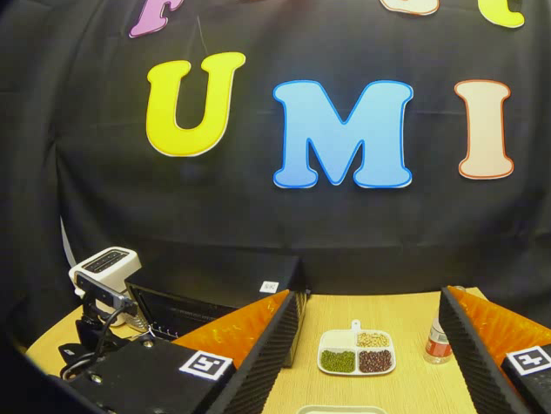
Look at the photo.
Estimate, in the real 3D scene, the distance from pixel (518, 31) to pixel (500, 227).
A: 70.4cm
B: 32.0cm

A

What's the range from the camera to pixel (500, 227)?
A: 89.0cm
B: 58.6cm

B

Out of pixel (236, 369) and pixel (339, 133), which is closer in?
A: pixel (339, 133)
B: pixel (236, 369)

B

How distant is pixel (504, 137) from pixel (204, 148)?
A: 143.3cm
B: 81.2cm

B

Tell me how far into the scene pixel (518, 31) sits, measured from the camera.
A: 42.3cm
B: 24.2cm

A

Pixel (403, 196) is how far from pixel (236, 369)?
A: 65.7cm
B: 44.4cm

A

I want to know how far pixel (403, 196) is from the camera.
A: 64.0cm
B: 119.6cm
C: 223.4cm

A

